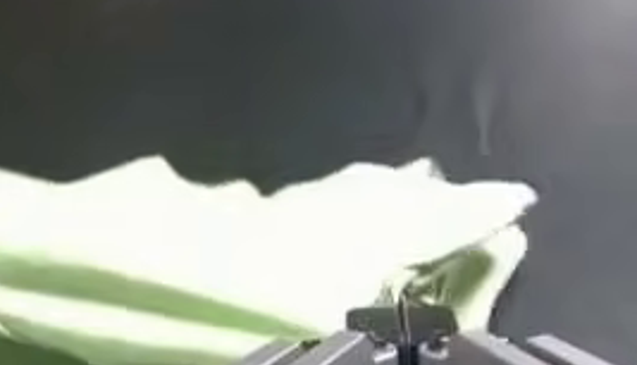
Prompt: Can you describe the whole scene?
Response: A pale, overexposed piece of material, probably cloth, stretches from the left side towards the right, with green shading in its folds. Metallic gripper parts show at the bottom, and the background is a plain dark grey. The image is rather blurry.

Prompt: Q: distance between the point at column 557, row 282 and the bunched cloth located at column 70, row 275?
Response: 0.164m

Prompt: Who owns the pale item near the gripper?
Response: The photo can't tell me that.

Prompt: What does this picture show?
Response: A gripper at the bottom edge is up against a bright, pale green-white piece of what looks like cloth, with a dark grey surface behind it.

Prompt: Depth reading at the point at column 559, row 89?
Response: 0.359m

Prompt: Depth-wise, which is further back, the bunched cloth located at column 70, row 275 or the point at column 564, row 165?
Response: The point at column 564, row 165

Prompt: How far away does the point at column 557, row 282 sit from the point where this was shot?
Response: 0.278m

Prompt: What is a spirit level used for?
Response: It is used to check whether a surface is perfectly horizontal or vertical.

